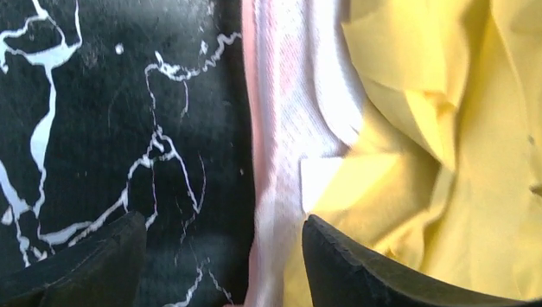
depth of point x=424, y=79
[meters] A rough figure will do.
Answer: 0.13 meters
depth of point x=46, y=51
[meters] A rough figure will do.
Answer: 0.13 meters
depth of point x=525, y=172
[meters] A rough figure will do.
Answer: 0.16 meters
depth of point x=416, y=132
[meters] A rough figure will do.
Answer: 0.14 meters
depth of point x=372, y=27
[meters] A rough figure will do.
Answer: 0.12 meters
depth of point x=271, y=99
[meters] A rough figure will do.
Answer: 0.14 meters
